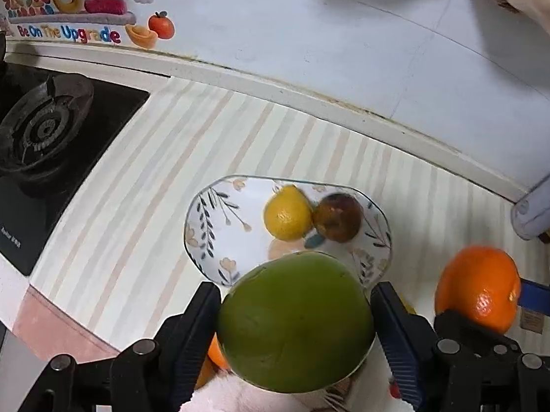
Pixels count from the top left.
The span of the yellow fruit at pixel column 287, row 213 from edge to edge is 6.2 cm.
The picture puts the oval flower-patterned plate at pixel column 227, row 237 at a depth of 39.8 cm.
From the look of it, the yellow fruit at pixel column 287, row 213 is 36.7 cm from the camera.
